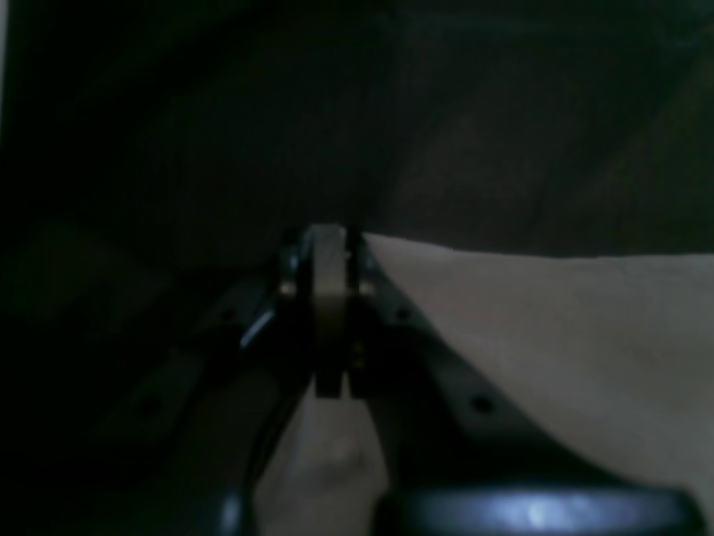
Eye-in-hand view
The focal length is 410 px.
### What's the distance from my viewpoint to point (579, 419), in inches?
8.5 in.

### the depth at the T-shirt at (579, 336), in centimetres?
22.0 cm.

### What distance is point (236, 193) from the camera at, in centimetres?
18.3 cm.

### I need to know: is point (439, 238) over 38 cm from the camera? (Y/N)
N.

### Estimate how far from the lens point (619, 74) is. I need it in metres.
0.235 m.

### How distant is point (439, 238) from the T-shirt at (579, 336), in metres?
0.091 m.

